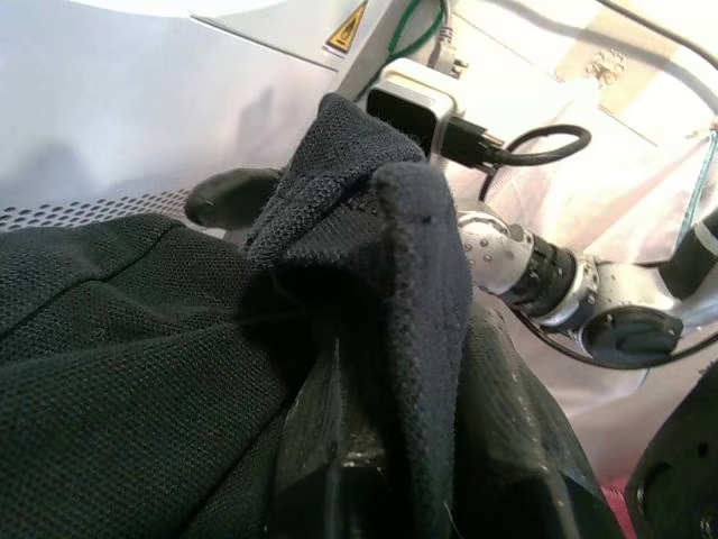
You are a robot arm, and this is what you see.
- Of the spot at column 561, row 420 and the spot at column 143, row 207, which is a longer way from the camera?
- The spot at column 143, row 207.
- What's the camera depth reading for the spot at column 371, row 89?
- 0.229 m.
- Guess how far the spot at column 260, row 316 is from the lens.
- 0.092 m.
- Camera distance of the spot at column 698, row 463?
- 0.202 m.
- Tell me the distance from the viewpoint to the spot at column 177, row 504.
- 0.069 m.
- Depth reading at the spot at column 663, row 163?
- 0.424 m.
- How far is it from the spot at column 561, row 420 over to the spot at column 260, row 316?
- 0.057 m.
- dist the spot at column 143, row 207 to the spot at column 663, row 163?
- 0.447 m.
